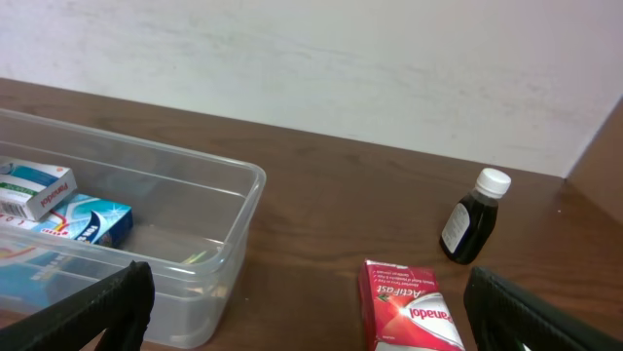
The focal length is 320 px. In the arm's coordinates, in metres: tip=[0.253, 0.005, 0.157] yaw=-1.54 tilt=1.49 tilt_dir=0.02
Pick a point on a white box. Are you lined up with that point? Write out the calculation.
White box: at (37, 184)
Where the gripper would land if it went straight down: below the image
Offset right in the image ≈ -0.223 m
Offset up in the image ≈ 0.163 m
Image right, in the arm's axes = (cos(yaw), sin(yaw)) = (cos(-1.54), sin(-1.54)) = (0.031, -1.000)
Image up, in the arm's axes = (-sin(yaw), cos(yaw)) = (1.000, 0.031)
Move = offset right * image right + offset up * image up = -0.223 * (0.031, -1.000) + 0.163 * (1.000, 0.031) = (0.156, 0.228) m
New position = tip + move = (0.253, 0.005) + (0.156, 0.228) = (0.409, 0.233) m
Length of the move = sqrt(0.156^2 + 0.228^2) = 0.276 m
Lined up (within 0.02 m)? 0.276 >= 0.02, so no
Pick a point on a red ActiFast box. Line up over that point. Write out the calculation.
Red ActiFast box: at (407, 320)
Where the gripper would land if it went straight down: below the image
Offset right in the image ≈ 0.095 m
Offset up in the image ≈ 0.095 m
Image right, in the arm's axes = (cos(yaw), sin(yaw)) = (cos(-1.54), sin(-1.54)) = (0.031, -1.000)
Image up, in the arm's axes = (-sin(yaw), cos(yaw)) = (1.000, 0.031)
Move = offset right * image right + offset up * image up = 0.095 * (0.031, -1.000) + 0.095 * (1.000, 0.031) = (0.098, -0.092) m
New position = tip + move = (0.253, 0.005) + (0.098, -0.092) = (0.351, -0.087) m
Length of the move = sqrt(0.098^2 + (-0.092)^2) = 0.134 m
Lined up already (within 0.02 m)? 0.134 >= 0.02, so no
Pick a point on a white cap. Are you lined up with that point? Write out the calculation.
White cap: at (494, 180)
Where the gripper would land if it went straight down: below the image
Offset right in the image ≈ 0.202 m
Offset up in the image ≈ 0.216 m
Image right, in the arm's axes = (cos(yaw), sin(yaw)) = (cos(-1.54), sin(-1.54)) = (0.031, -1.000)
Image up, in the arm's axes = (-sin(yaw), cos(yaw)) = (1.000, 0.031)
Move = offset right * image right + offset up * image up = 0.202 * (0.031, -1.000) + 0.216 * (1.000, 0.031) = (0.222, -0.195) m
New position = tip + move = (0.253, 0.005) + (0.222, -0.195) = (0.475, -0.190) m
Length of the move = sqrt(0.222^2 + (-0.195)^2) = 0.295 m
Lined up (within 0.02 m)? 0.295 >= 0.02, so no
